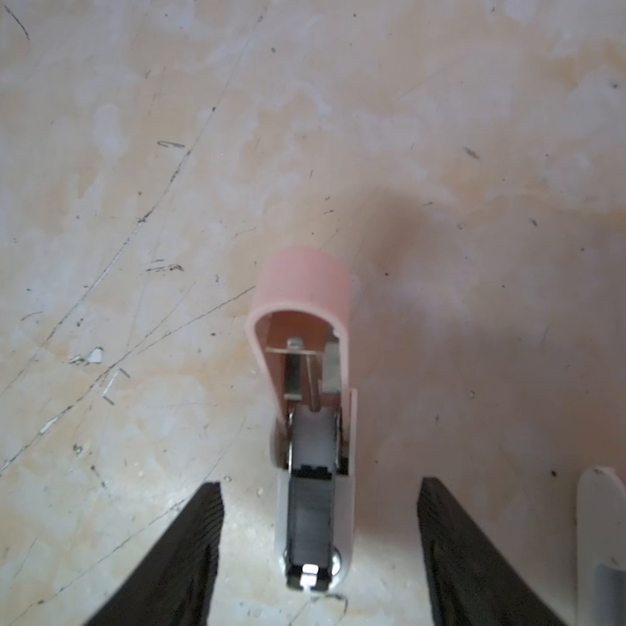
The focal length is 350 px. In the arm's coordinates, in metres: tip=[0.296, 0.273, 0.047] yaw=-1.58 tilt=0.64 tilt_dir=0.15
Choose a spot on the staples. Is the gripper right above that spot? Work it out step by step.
Staples: at (311, 515)
Where the gripper would land: (320, 482)
Error right in the picture: about -0.003 m
Error up in the picture: about -0.010 m
Picture right, in the arm's axes = (cos(yaw), sin(yaw)) = (cos(-1.58), sin(-1.58)) = (-0.009, -1.000)
Picture up, in the arm's axes = (-sin(yaw), cos(yaw)) = (1.000, -0.009)
Move = error right * picture right + error up * picture up = -0.003 * (-0.009, -1.000) + (-0.010) * (1.000, -0.009) = (-0.010, 0.003) m
Target = tip + move = (0.296, 0.273) + (-0.010, 0.003) = (0.286, 0.276) m
Length of the move = sqrt((-0.010)^2 + 0.003^2) = 0.010 m
Lined up (within 0.02 m)? 0.010 < 0.02, so yes
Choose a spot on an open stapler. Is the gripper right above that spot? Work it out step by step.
Open stapler: at (311, 423)
Where the gripper would land: (320, 482)
Error right in the picture: about -0.002 m
Error up in the picture: about 0.018 m
Picture right, in the arm's axes = (cos(yaw), sin(yaw)) = (cos(-1.58), sin(-1.58)) = (-0.009, -1.000)
Picture up, in the arm's axes = (-sin(yaw), cos(yaw)) = (1.000, -0.009)
Move = error right * picture right + error up * picture up = -0.002 * (-0.009, -1.000) + 0.018 * (1.000, -0.009) = (0.018, 0.002) m
Target = tip + move = (0.296, 0.273) + (0.018, 0.002) = (0.314, 0.275) m
Length of the move = sqrt(0.018^2 + 0.002^2) = 0.018 m
Lined up (within 0.02 m)? 0.018 < 0.02, so yes
